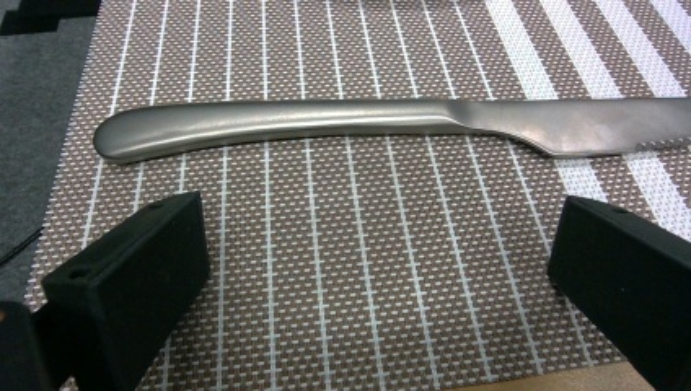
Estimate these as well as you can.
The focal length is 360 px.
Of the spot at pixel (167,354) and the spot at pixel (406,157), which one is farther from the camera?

The spot at pixel (406,157)

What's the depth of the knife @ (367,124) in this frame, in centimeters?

11.0 centimeters

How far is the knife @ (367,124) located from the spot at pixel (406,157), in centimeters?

1.6 centimeters

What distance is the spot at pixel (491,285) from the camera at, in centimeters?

9.4 centimeters

